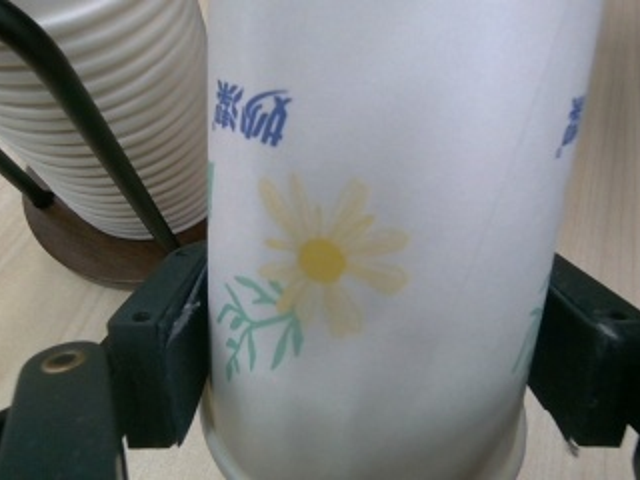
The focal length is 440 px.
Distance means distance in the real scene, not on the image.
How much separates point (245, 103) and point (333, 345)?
0.099 feet

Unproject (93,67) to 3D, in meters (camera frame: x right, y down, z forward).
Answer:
(-0.053, -0.040, 0.100)

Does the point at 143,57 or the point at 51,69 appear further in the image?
the point at 143,57

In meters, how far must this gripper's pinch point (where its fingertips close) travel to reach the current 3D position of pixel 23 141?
0.099

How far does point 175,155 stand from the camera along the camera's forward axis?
142mm

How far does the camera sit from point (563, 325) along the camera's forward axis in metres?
0.066

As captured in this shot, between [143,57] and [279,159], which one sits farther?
[143,57]

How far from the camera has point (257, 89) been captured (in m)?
0.047

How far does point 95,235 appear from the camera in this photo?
0.176 m

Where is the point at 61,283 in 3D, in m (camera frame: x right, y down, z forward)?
(-0.107, 0.018, 0.178)

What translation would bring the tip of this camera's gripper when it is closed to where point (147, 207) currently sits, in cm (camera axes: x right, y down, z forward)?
(-6.2, -1.8, 1.9)

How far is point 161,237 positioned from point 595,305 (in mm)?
130

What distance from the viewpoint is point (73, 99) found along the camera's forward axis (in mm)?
89

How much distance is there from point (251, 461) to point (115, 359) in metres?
0.025

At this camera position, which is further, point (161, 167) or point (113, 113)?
point (161, 167)

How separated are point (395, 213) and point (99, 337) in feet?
0.526

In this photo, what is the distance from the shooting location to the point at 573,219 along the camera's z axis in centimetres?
21.4

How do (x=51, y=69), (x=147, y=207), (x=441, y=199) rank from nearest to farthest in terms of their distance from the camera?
(x=441, y=199), (x=51, y=69), (x=147, y=207)

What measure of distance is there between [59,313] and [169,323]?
13.8 cm

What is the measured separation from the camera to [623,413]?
62 mm

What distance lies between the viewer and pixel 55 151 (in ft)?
0.399

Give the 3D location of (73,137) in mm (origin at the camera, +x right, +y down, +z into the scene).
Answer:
(-67, -28, 116)

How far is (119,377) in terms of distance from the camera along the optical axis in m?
0.062

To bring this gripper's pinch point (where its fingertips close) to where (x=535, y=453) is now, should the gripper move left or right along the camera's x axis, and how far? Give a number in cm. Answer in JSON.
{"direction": "right", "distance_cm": 7.3}

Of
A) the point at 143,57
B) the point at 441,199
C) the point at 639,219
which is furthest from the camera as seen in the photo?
the point at 639,219

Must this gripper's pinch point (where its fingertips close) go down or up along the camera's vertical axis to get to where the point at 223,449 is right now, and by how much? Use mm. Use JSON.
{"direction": "down", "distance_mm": 25}

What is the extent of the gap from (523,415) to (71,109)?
105mm
